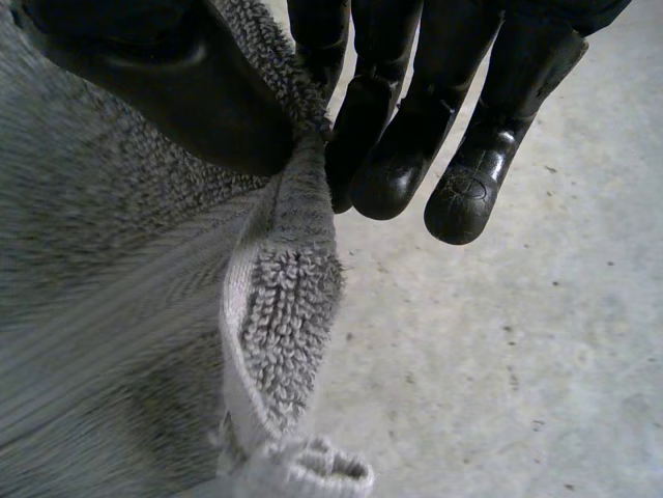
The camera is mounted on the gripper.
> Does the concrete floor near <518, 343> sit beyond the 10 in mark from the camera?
yes
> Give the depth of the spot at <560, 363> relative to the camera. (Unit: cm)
approximately 62.1 cm
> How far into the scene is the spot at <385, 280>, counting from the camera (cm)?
approximately 59.3 cm
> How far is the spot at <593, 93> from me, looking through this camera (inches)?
approximately 29.5 in
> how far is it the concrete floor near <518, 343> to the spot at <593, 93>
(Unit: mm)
approximately 494 mm
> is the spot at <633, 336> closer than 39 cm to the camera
no
